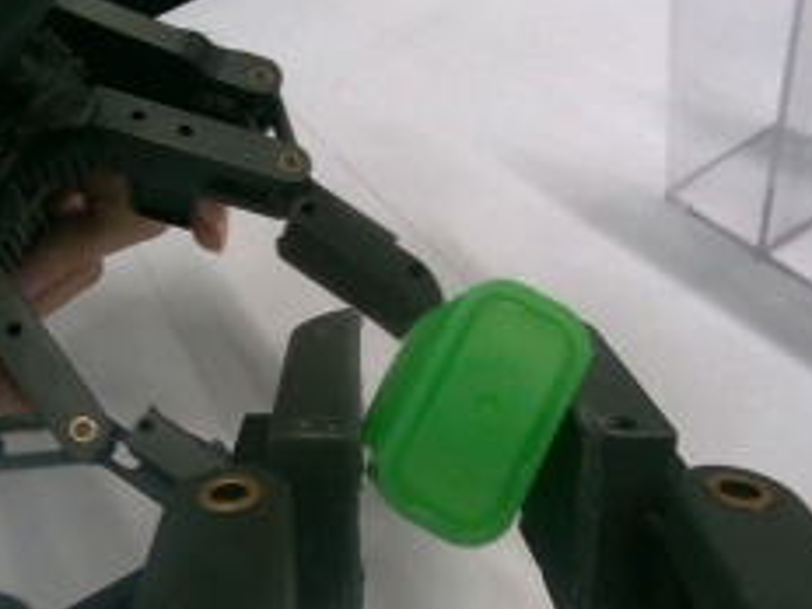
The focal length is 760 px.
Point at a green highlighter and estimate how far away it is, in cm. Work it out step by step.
Position in the image: (481, 383)
Edge pixels: (413, 518), (529, 287)
Apparent size = sqrt((529 - 413)^2 + (518 - 287)^2) = 258 px
Actual size: about 2.7 cm
Distance = focal length * actual size / apparent size = 760 * 2.7 / 258 = 8.0 cm
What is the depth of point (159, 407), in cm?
25.7
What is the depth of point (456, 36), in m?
0.371
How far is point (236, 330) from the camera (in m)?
0.273
